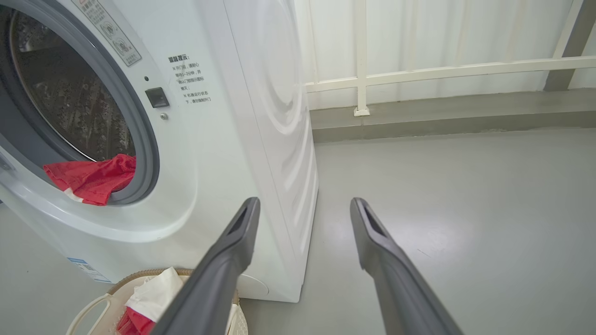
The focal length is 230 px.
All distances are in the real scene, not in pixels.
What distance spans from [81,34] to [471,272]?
2.450 feet

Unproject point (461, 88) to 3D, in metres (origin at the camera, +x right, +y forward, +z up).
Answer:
(0.776, 1.062, 0.366)

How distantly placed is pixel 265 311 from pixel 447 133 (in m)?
0.943

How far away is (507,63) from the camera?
0.887m

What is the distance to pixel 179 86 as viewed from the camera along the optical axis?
22.9cm

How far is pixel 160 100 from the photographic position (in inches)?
10.31

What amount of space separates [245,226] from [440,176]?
819 mm

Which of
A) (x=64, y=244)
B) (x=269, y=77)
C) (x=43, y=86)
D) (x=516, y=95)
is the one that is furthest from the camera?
(x=516, y=95)

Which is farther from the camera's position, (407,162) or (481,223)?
(407,162)

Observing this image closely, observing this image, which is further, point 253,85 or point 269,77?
point 269,77

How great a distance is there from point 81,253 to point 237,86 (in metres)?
0.574

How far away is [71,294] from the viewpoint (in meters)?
0.609

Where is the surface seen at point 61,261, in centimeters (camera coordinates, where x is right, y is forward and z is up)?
(-78.5, 72.3, -31.8)

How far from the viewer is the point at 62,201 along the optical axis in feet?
1.379

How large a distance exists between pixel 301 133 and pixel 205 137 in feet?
0.987

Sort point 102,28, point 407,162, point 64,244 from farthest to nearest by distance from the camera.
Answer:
1. point 407,162
2. point 64,244
3. point 102,28

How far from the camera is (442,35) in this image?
3.011 feet

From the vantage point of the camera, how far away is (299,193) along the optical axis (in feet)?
1.668

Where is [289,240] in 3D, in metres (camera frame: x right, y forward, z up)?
(-0.014, 0.415, -0.134)

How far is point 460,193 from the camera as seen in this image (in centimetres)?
66.6

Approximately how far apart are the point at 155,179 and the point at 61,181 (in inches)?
7.45

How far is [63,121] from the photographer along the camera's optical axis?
442mm

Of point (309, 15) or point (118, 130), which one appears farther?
point (309, 15)
